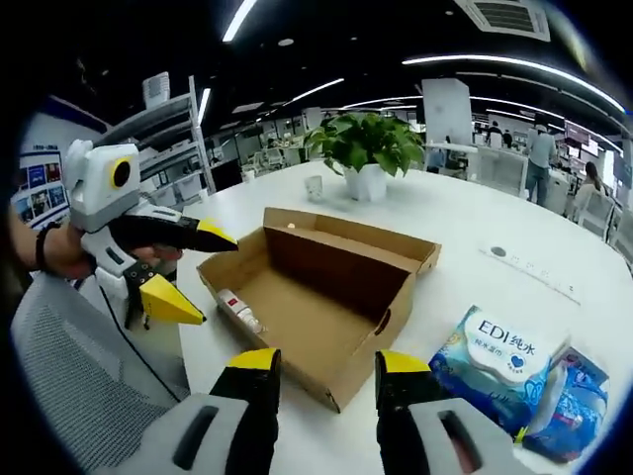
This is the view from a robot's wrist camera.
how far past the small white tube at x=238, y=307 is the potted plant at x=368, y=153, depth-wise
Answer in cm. by 25.9 centimetres
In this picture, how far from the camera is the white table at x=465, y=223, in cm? Around 47.4 centimetres.
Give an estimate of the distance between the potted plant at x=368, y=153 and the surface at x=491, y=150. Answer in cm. They're about 138.9 centimetres apart.
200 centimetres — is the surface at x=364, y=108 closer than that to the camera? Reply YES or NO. NO
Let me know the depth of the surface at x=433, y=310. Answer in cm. Roughly 27.2 centimetres.
